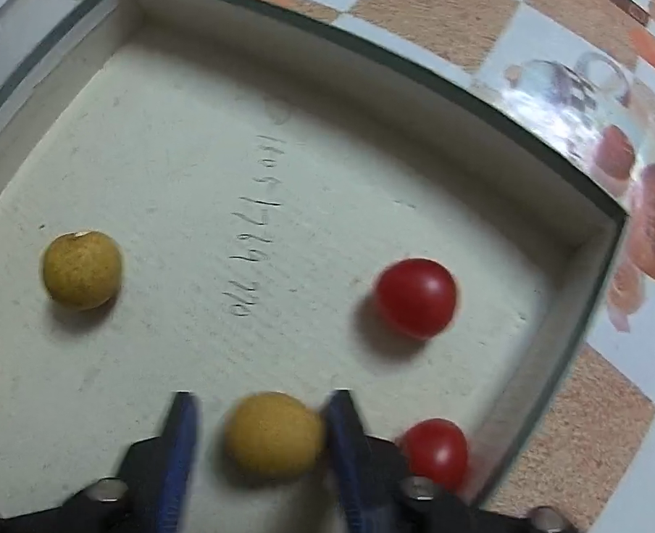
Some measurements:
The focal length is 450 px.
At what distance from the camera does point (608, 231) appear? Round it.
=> Around 0.11 m.
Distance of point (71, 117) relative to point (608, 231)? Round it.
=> Somewhere around 0.20 m.
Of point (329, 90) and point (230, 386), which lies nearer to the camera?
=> Point (230, 386) is closer to the camera.
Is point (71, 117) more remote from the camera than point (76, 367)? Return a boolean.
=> True
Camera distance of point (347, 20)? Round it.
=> Point (347, 20) sits about 0.17 m away.
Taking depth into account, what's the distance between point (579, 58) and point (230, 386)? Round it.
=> It's about 0.20 m.
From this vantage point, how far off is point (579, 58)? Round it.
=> Point (579, 58) sits about 0.16 m away.
